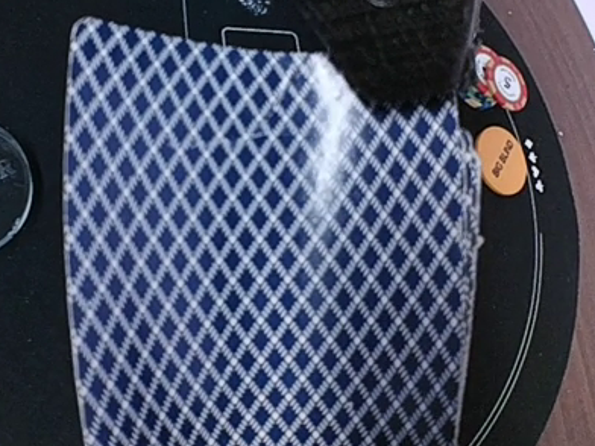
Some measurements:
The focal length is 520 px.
The point at (x=368, y=167) is how far from the camera in inches? Number only.
Answer:
2.8
distance camera the point at (x=40, y=390)
In inches, please. Number only.
Answer:
7.8
The point at (x=333, y=293) is how far from the point at (x=577, y=340) in inches? Number only.
Answer:
13.7
For the point at (x=12, y=78) and the point at (x=333, y=293), whose distance to the camera is larger?
Answer:
point at (x=12, y=78)
